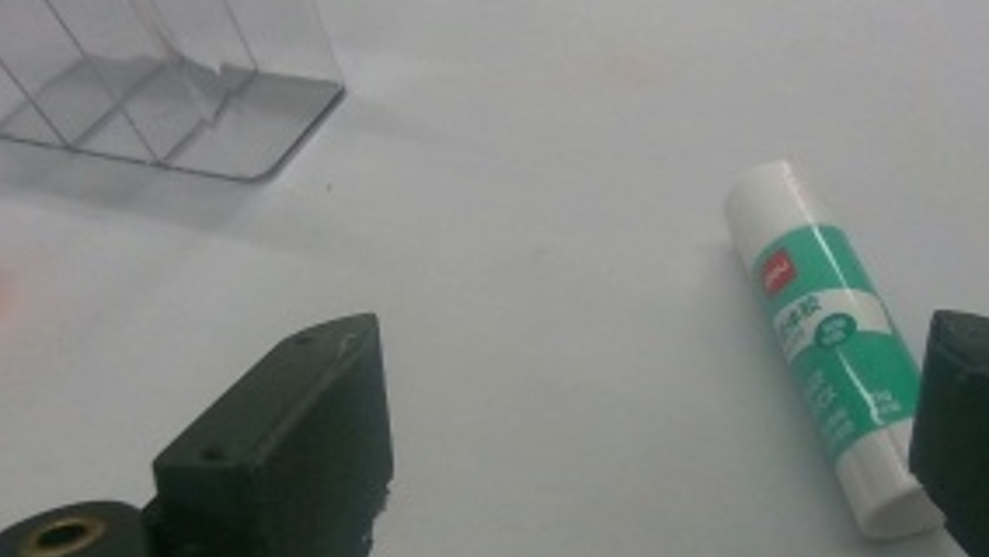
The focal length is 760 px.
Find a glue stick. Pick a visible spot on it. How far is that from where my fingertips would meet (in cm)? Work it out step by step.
Where the fingertips would meet: at (657, 409), depth ≈ 11.2 cm
Glue stick: at (851, 367), depth ≈ 16.1 cm
Ahead = object depth - fingertip depth = 16.1 - 11.2 = 4.9 cm
Right of the fingertips ≈ 4.5 cm
Down from the fingertips ≈ -0.6 cm
Distance = sqrt(ahead^2 + right^2 + down^2) = sqrt(4.9^2 + 4.5^2 + (-0.6)^2) = 6.7 cm
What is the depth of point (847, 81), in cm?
25.9
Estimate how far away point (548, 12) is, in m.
0.304
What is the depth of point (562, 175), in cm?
24.2
